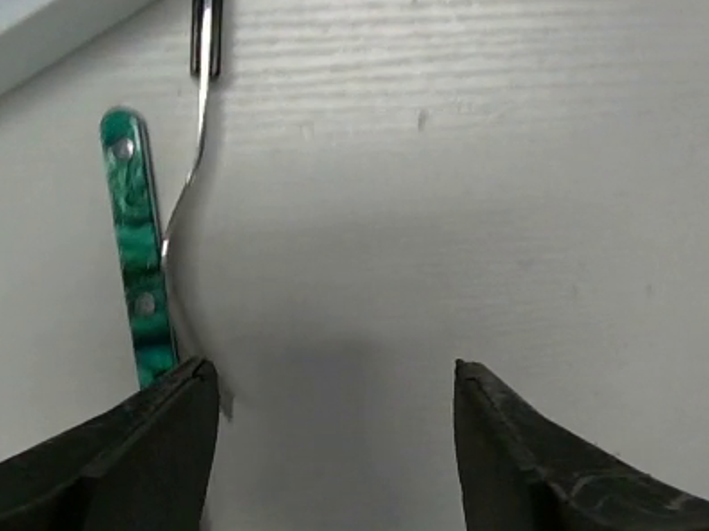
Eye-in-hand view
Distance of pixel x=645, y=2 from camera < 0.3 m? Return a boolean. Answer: True
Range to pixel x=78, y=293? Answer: 0.218 m
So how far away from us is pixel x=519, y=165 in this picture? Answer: 0.215 m
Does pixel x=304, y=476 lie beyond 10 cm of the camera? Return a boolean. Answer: True
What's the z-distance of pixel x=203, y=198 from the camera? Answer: 0.213 m
